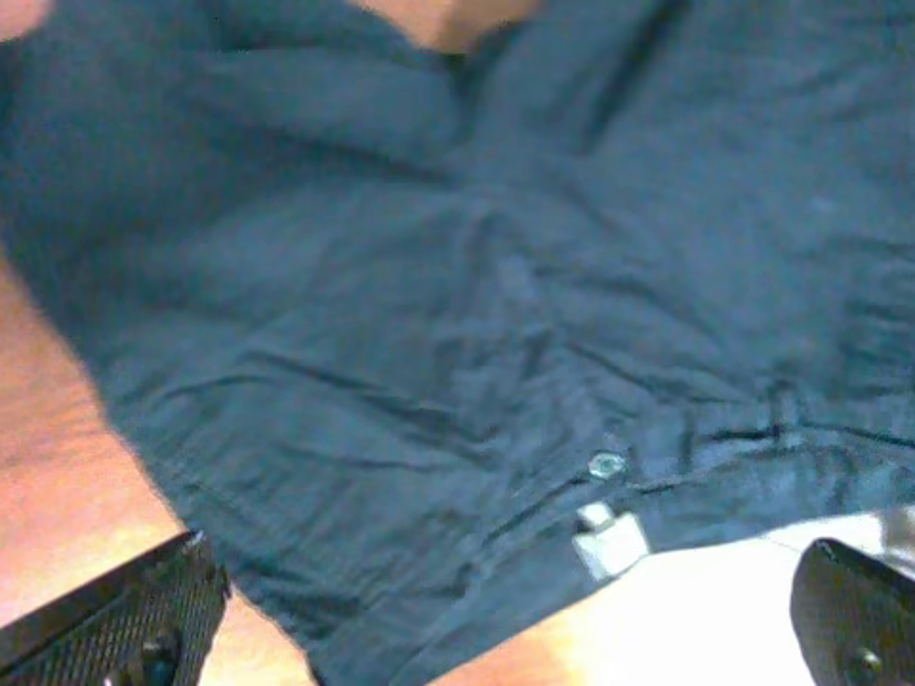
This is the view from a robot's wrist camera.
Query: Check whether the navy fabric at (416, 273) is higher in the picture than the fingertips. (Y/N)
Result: Y.
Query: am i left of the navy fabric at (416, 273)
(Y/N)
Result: N
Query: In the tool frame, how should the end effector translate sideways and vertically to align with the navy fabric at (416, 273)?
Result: 58 mm left, 53 mm down.
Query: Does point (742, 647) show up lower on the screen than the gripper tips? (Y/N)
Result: Y.
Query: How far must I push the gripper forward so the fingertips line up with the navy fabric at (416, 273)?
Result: 303 mm forward.
